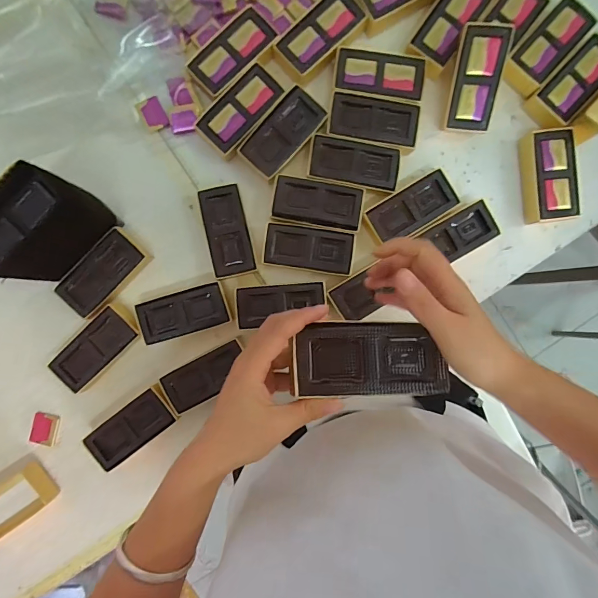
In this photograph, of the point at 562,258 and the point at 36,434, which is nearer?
the point at 36,434

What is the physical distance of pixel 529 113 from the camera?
0.499 metres

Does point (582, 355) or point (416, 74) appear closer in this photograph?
point (416, 74)

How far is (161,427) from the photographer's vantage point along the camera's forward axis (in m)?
0.481

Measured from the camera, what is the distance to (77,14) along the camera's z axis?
48.1 centimetres

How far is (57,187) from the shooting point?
395 millimetres

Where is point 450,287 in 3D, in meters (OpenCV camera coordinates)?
(0.106, -0.008, 0.261)

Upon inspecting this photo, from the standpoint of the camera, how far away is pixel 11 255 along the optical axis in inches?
14.94

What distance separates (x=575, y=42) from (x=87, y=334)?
0.722m

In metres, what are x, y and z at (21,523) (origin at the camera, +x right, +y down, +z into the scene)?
(-0.369, 0.298, 0.496)

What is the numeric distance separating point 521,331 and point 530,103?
979 mm

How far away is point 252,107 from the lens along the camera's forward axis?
0.471 metres

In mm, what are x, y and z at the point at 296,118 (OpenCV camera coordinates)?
(-4, -227, 471)

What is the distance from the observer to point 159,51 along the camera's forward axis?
48.1cm

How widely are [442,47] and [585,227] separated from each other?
1.008 feet

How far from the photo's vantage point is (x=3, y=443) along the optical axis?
0.511m

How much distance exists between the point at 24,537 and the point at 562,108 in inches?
35.55

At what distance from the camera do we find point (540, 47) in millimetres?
475

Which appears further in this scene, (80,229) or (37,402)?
(37,402)

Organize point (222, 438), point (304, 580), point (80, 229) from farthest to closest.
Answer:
1. point (80, 229)
2. point (222, 438)
3. point (304, 580)

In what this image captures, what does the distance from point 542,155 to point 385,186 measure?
0.202 metres

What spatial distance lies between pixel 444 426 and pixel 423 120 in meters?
0.393

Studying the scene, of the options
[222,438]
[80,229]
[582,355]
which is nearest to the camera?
[222,438]
